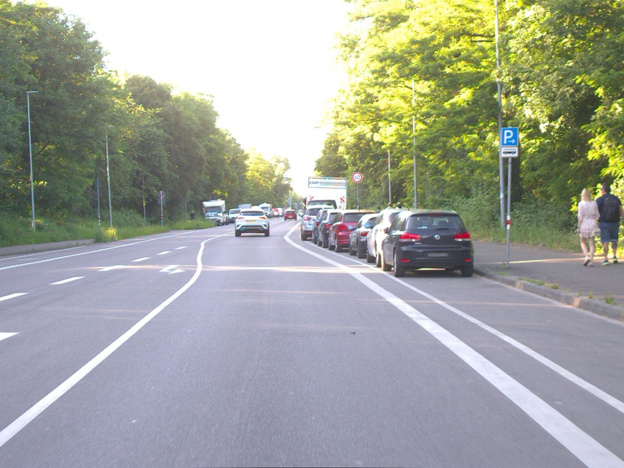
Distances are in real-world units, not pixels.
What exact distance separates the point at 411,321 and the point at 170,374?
618 centimetres

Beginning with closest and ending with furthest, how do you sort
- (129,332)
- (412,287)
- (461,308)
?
(129,332) < (461,308) < (412,287)

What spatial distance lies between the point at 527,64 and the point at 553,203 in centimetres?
553

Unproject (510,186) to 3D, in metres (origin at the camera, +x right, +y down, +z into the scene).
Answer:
(7.31, -1.74, 49.26)

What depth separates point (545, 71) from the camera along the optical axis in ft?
124

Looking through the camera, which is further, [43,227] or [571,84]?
[43,227]

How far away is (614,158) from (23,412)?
33.1 metres

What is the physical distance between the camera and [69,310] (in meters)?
19.9

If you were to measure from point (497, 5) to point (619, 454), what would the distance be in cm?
4004

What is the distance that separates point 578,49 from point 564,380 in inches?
1161

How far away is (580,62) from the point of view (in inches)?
1512

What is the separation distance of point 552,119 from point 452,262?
453 inches

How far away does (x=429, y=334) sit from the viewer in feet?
52.9

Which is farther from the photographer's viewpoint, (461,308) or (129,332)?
(461,308)

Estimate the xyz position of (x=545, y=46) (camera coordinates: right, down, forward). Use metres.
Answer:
(6.68, -5.36, 38.42)

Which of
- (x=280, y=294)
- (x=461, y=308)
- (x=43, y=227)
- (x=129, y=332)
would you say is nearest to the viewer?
(x=129, y=332)

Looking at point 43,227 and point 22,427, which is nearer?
point 22,427

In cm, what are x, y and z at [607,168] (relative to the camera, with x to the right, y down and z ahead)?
(909, -201, 4128)

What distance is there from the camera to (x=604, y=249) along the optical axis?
28875 millimetres

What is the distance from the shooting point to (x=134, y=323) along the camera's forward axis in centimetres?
1758

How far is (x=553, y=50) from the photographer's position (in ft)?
126

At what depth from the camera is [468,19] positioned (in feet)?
155

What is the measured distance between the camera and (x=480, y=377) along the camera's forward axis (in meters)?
12.2
